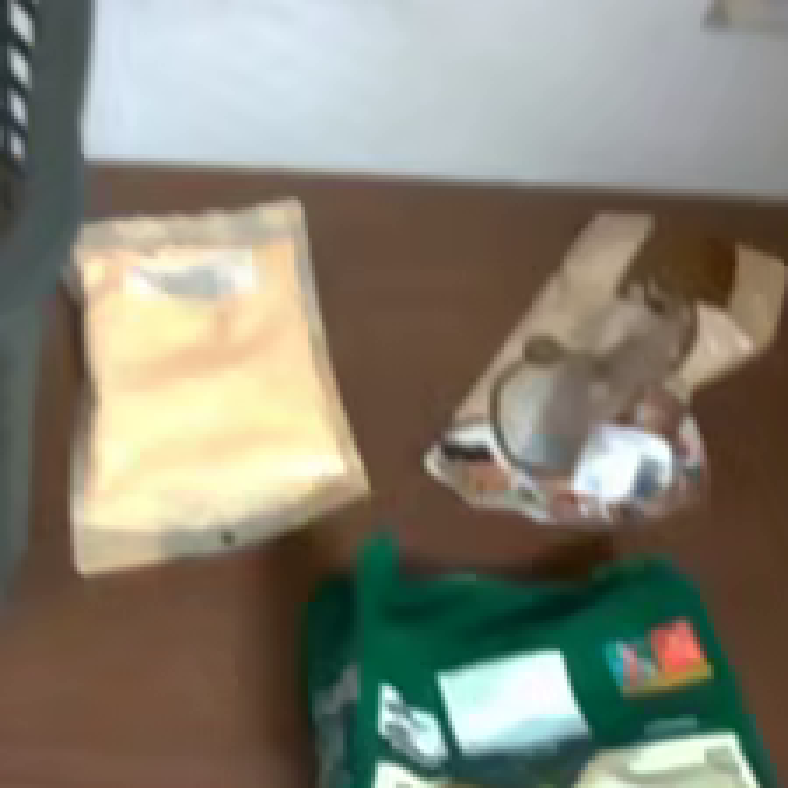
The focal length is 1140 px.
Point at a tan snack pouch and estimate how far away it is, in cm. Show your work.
Pixel: (218, 460)
Edges: (87, 400), (328, 354)
Apparent size = √((328 - 87)² + (400 - 354)²) = 245 px
True size ≈ 13.8 cm
Distance = focal length · true size / apparent size = 1140 · 13.8 / 245 = 64.2 cm
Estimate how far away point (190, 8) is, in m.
0.626
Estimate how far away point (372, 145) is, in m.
0.720
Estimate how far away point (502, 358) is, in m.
0.678
